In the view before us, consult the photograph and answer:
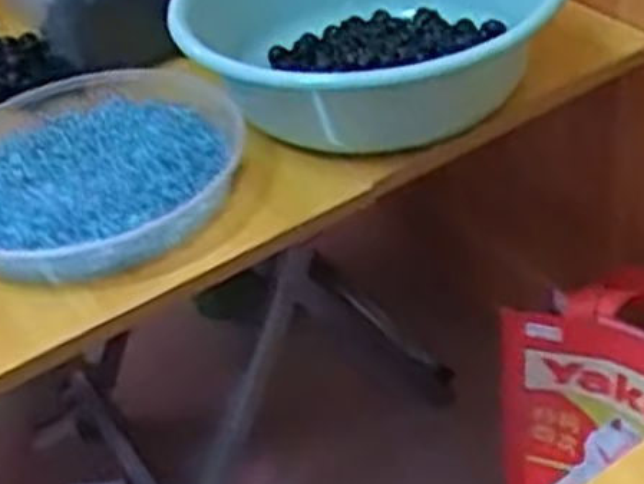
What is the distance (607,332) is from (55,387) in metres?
0.643

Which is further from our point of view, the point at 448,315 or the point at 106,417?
the point at 106,417

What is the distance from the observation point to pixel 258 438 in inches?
47.40

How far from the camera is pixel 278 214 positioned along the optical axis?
76.7 cm

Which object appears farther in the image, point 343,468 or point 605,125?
point 343,468

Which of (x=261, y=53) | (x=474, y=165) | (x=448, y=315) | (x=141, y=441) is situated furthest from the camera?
(x=141, y=441)

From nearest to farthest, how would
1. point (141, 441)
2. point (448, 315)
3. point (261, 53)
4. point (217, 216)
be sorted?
point (217, 216) < point (261, 53) < point (448, 315) < point (141, 441)

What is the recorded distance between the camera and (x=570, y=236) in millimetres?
1061

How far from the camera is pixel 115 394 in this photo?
1.246 metres

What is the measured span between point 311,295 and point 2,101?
363 millimetres

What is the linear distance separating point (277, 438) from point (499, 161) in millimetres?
417

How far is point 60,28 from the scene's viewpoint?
89.2cm

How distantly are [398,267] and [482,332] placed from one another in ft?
0.429

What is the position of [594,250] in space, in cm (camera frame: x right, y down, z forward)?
(27.5, 0.9, 107.2)

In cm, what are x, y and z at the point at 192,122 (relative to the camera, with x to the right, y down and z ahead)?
(-9.6, -8.9, 81.0)

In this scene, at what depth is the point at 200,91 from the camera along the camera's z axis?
846 mm

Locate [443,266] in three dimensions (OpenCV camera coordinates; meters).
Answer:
(0.123, 0.025, 1.084)

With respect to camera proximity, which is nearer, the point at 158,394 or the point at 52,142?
the point at 52,142

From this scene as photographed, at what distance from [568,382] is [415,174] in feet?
0.929

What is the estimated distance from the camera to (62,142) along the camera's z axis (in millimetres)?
831

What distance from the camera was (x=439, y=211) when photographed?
103.5 cm

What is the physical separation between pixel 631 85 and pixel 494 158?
0.144 meters

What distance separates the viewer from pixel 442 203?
102.4cm
